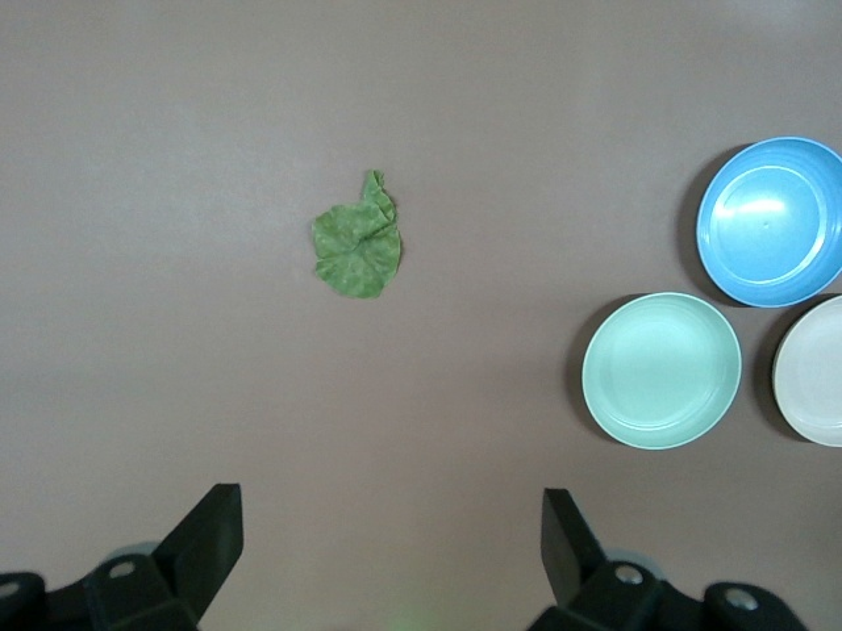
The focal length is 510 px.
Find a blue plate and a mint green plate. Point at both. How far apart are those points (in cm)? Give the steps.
Blue plate: pixel (771, 221), depth: about 61.0 cm
Mint green plate: pixel (661, 371), depth: about 63.1 cm
Gap across the image: about 22.1 cm
Depth gap = 63.1 - 61.0 = 2.1 cm
Distance = sqrt(gap across the image^2 + depth gap^2) = sqrt(22.1^2 + 2.1^2) = 22.2 cm
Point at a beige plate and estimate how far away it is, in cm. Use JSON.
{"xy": [815, 375], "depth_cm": 63.9}
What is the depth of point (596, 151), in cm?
60.0
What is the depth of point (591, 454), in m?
0.657
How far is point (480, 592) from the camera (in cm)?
68.1
